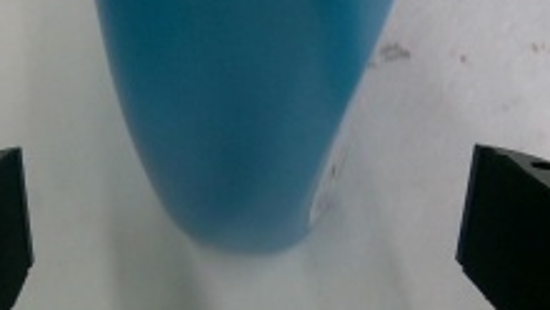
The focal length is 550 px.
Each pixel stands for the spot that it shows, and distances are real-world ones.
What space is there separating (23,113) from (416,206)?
12.7 centimetres

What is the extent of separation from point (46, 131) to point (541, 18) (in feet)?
0.540

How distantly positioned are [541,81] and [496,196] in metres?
0.096

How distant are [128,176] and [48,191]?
0.085 ft

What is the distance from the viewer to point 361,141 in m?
0.171

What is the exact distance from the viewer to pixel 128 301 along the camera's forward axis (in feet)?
0.494

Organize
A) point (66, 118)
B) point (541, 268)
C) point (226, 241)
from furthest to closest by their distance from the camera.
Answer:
point (66, 118), point (226, 241), point (541, 268)

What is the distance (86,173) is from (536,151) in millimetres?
134

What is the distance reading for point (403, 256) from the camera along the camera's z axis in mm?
159

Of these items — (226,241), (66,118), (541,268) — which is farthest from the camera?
(66,118)

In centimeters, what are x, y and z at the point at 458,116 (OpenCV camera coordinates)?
(5.4, -1.2, 17.5)

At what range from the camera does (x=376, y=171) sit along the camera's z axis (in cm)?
16.8

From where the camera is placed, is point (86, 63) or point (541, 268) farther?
point (86, 63)

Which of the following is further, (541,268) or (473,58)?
(473,58)

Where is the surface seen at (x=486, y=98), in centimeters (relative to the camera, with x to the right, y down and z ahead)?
(6.3, -1.7, 17.8)

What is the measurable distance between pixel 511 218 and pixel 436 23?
0.107 metres

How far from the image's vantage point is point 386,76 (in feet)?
0.590

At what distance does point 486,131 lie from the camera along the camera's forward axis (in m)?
0.174

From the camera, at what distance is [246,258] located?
15.7 cm

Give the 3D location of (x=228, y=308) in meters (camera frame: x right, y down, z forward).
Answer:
(-0.013, 0.042, 0.151)

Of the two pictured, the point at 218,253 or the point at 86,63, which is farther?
the point at 86,63

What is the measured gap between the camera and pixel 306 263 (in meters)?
0.157

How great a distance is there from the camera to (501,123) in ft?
0.573
